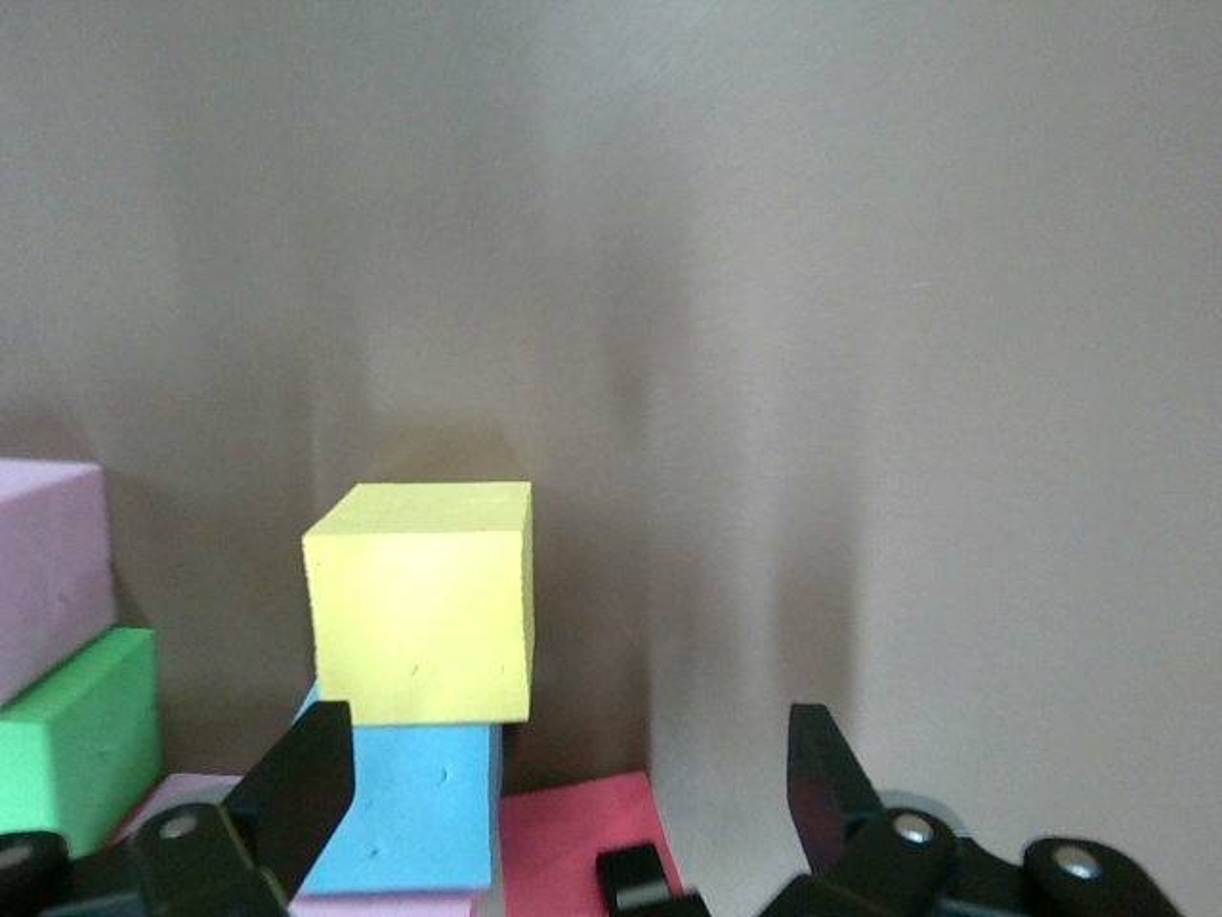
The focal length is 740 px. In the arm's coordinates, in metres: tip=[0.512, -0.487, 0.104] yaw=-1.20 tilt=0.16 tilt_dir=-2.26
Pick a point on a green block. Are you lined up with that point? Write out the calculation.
Green block: pixel (79, 736)
Spot straight below the gripper: (565, 568)
Error right in the image ~ -0.154 m
Error up in the image ~ -0.034 m
Image right, in the arm's axes = (cos(yaw), sin(yaw)) = (cos(-1.20), sin(-1.20)) = (0.362, -0.932)
Image up, in the arm's axes = (-sin(yaw), cos(yaw)) = (0.932, 0.362)
Move = error right * image right + error up * image up = -0.154 * (0.362, -0.932) + (-0.034) * (0.932, 0.362) = (-0.087, 0.131) m
Goal = tip + move = (0.512, -0.487) + (-0.087, 0.131) = (0.425, -0.356) m
Distance to move = sqrt((-0.087)**2 + 0.131**2) = 0.157 m
Lined up (within 0.02 m)? 0.157 >= 0.02, so no
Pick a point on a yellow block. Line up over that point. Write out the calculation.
Yellow block: pixel (417, 568)
Spot straight below the gripper: (565, 568)
Error right in the image ~ -0.041 m
Error up in the image ~ 0.024 m
Image right, in the arm's axes = (cos(yaw), sin(yaw)) = (cos(-1.20), sin(-1.20)) = (0.362, -0.932)
Image up, in the arm's axes = (-sin(yaw), cos(yaw)) = (0.932, 0.362)
Move = error right * image right + error up * image up = -0.041 * (0.362, -0.932) + 0.024 * (0.932, 0.362) = (0.008, 0.047) m
Goal = tip + move = (0.512, -0.487) + (0.008, 0.047) = (0.520, -0.440) m
Distance to move = sqrt(0.008**2 + 0.047**2) = 0.048 m
Lined up to begin with (within 0.02 m)? 0.048 >= 0.02, so no
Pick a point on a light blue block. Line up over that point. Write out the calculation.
Light blue block: pixel (417, 826)
Spot straight below the gripper: (565, 568)
Error right in the image ~ -0.048 m
Error up in the image ~ -0.057 m
Image right, in the arm's axes = (cos(yaw), sin(yaw)) = (cos(-1.20), sin(-1.20)) = (0.362, -0.932)
Image up, in the arm's axes = (-sin(yaw), cos(yaw)) = (0.932, 0.362)
Move = error right * image right + error up * image up = -0.048 * (0.362, -0.932) + (-0.057) * (0.932, 0.362) = (-0.071, 0.024) m
Goal = tip + move = (0.512, -0.487) + (-0.071, 0.024) = (0.441, -0.463) m
Distance to move = sqrt((-0.071)**2 + 0.024**2) = 0.075 m
Lined up to begin with (within 0.02 m)? 0.075 >= 0.02, so no
